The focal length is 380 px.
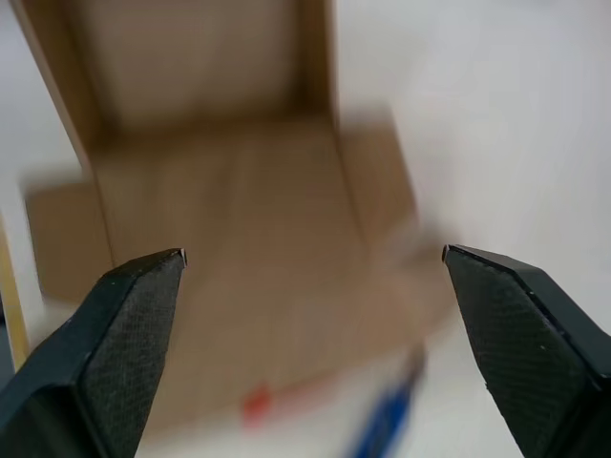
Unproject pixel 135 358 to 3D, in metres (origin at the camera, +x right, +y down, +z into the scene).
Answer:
(-0.031, 0.024, 0.070)

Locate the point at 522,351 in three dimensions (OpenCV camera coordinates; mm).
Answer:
(41, 23, 69)

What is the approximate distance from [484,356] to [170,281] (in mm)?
75

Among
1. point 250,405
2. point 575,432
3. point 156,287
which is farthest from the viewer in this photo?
point 250,405

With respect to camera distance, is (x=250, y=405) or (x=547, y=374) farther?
(x=250, y=405)

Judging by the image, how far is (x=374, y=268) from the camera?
213 millimetres

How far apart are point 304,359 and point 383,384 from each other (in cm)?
4.2

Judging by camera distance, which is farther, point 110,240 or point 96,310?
point 110,240

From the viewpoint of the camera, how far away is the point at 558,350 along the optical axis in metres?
0.061

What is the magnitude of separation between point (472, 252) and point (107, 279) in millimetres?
83

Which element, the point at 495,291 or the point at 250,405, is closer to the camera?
the point at 495,291

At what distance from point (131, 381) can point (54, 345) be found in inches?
0.59

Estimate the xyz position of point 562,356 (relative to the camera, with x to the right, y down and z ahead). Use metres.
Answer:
(0.042, 0.021, 0.060)

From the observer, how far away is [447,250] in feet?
0.337

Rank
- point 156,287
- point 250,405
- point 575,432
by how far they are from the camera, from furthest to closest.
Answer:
point 250,405, point 156,287, point 575,432

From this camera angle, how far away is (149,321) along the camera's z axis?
0.078 meters

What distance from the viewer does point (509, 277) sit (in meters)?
0.074

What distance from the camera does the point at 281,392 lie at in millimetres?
186

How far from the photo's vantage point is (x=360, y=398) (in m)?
0.189

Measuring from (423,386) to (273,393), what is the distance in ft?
0.248

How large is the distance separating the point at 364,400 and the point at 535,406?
0.442 feet

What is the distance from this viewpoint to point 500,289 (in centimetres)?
7.7

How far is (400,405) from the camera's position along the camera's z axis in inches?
7.38
